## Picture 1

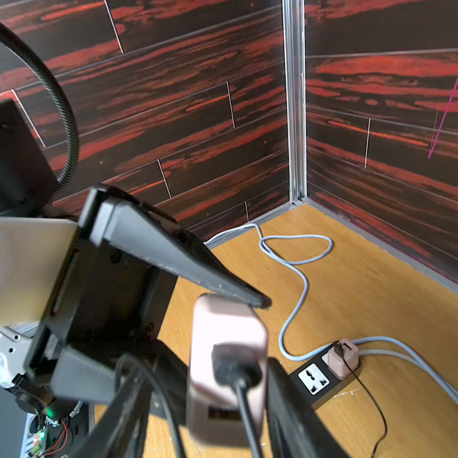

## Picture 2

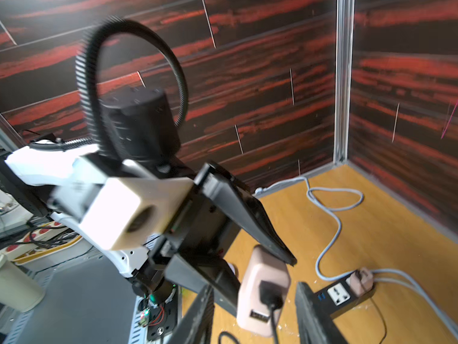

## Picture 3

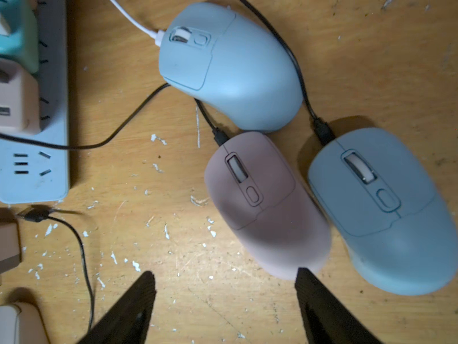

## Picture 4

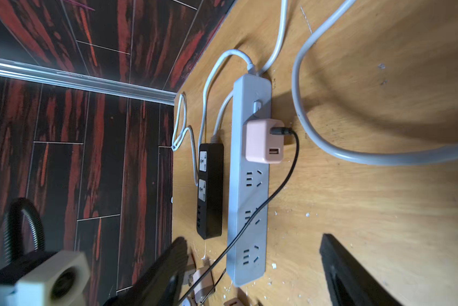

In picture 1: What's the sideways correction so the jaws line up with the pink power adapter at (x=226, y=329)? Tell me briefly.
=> My estimate is 0.8 cm to the right.
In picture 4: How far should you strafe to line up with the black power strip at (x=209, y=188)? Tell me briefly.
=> 7.2 cm to the left.
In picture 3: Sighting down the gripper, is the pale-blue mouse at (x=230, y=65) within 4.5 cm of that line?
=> no
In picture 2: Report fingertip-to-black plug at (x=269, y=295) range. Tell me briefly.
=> The black plug at (x=269, y=295) is 3.5 cm away.
